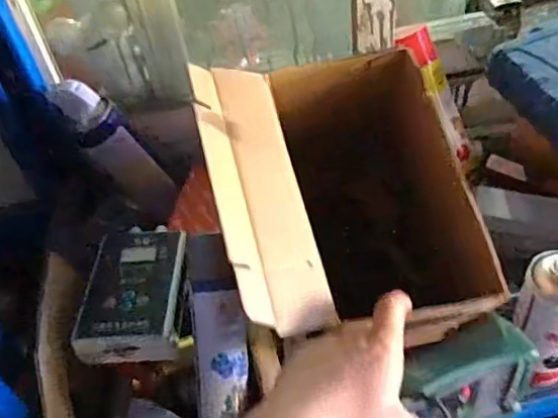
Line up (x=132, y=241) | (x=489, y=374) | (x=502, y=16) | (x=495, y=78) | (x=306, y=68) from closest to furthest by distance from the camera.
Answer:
(x=489, y=374), (x=306, y=68), (x=132, y=241), (x=495, y=78), (x=502, y=16)

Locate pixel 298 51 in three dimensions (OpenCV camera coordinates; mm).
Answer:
(25, -199, 736)

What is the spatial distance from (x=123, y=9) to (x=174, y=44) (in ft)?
0.232

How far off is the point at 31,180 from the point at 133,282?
23.7 centimetres

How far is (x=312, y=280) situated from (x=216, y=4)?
38.8cm

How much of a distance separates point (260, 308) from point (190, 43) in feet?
1.376

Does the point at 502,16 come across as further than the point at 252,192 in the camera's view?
Yes

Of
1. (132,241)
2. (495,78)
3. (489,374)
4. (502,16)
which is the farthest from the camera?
(502,16)

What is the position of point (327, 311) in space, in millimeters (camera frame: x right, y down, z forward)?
(38, 81, 457)

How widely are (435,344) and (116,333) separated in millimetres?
300

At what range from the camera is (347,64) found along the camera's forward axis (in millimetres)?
556

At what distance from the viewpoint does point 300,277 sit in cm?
45.7

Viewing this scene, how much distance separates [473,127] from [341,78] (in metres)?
0.373

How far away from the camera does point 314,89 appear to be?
0.566 m

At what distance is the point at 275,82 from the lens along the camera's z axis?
0.561 meters

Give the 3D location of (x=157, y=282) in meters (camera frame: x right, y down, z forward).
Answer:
(-0.124, 0.075, 0.600)

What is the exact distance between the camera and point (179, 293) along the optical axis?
60.3 cm

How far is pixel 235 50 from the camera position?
2.428ft

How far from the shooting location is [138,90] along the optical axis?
2.428ft

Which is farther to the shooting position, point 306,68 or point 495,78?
point 495,78

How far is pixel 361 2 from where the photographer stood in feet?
2.277

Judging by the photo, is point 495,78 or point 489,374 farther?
point 495,78

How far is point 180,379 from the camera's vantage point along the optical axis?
0.569 metres
